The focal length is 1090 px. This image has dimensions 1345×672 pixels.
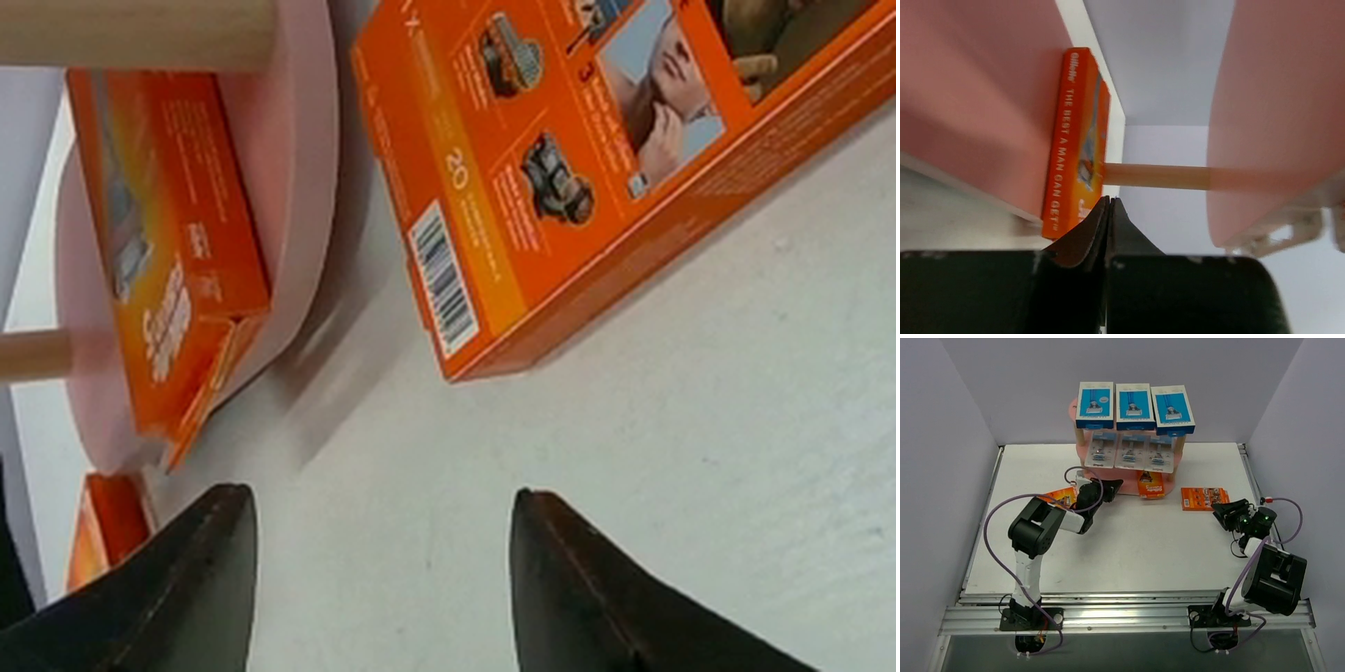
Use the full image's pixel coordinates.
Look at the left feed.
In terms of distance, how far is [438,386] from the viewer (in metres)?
0.320

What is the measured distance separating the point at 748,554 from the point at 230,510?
0.126 meters

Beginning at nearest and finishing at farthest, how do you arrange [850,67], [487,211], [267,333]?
[850,67], [487,211], [267,333]

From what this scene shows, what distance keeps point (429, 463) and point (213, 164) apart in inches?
4.86

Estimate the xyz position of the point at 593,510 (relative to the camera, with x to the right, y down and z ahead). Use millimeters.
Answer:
(34, 41, 261)

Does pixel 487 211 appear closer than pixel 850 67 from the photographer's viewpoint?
No

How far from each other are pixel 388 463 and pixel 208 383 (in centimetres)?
6.6

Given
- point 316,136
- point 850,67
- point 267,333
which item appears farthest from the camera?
point 267,333

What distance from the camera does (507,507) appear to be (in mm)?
292

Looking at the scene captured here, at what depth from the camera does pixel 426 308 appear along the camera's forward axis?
270mm

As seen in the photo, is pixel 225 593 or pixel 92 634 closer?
pixel 92 634

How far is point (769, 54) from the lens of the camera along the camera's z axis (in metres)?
0.172

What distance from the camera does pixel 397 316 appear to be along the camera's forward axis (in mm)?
339

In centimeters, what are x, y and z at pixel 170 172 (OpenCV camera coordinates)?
(-9.1, -5.3, 35.3)

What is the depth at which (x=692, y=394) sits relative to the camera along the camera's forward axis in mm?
228

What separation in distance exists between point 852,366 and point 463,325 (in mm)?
93

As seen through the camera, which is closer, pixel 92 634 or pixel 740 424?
pixel 92 634

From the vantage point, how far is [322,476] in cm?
39.9

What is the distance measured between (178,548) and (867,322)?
0.424 ft

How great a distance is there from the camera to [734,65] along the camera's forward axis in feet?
0.584

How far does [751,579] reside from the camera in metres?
0.218

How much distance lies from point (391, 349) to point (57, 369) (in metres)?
0.358

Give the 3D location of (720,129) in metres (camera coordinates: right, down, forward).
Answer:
(0.045, -0.034, 0.182)
